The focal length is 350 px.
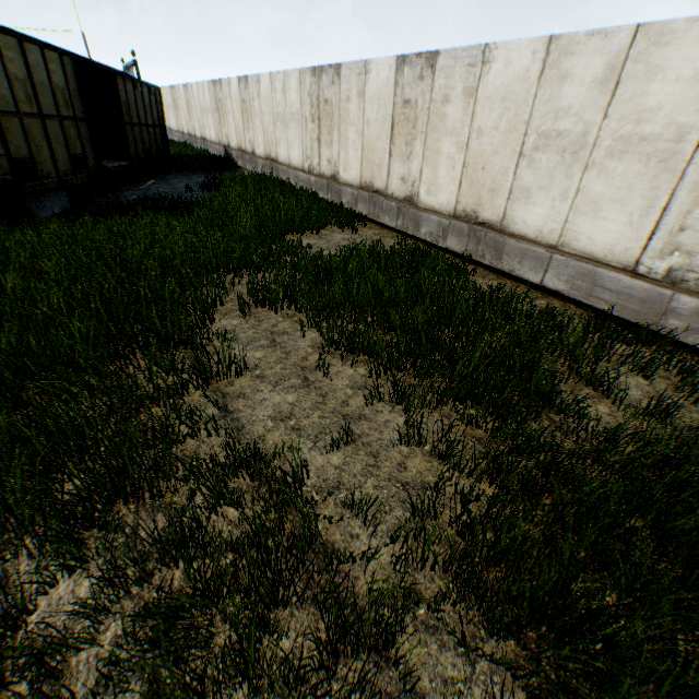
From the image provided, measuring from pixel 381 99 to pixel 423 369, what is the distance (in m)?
7.61

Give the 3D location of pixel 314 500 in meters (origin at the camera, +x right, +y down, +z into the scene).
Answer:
(-0.29, 1.25, 2.89)

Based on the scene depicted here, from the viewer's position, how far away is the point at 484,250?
24.1 ft

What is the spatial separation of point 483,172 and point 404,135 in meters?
2.51

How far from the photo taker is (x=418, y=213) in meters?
8.60

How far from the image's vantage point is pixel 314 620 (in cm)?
228

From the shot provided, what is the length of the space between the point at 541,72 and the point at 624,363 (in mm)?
4744

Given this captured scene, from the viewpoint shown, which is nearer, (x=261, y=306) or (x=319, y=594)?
(x=319, y=594)

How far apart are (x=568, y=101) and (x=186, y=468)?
23.7 feet

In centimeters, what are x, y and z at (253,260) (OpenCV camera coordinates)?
(-199, -185, 726)

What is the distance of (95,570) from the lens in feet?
8.12

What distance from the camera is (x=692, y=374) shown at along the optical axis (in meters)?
4.42

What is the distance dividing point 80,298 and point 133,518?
12.6ft

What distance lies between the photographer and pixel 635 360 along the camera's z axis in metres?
4.57

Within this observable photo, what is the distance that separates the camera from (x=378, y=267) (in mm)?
6648

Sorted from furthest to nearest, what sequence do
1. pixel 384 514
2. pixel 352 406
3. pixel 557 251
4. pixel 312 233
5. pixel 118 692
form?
pixel 312 233 > pixel 557 251 > pixel 352 406 > pixel 384 514 > pixel 118 692

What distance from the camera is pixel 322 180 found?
38.9 ft

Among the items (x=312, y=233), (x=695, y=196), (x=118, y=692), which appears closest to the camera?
(x=118, y=692)

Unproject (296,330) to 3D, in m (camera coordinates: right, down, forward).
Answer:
(-0.80, -0.29, 5.25)

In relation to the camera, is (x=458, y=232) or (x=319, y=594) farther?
(x=458, y=232)

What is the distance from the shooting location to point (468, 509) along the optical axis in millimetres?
2779

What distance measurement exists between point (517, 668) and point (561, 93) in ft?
23.5
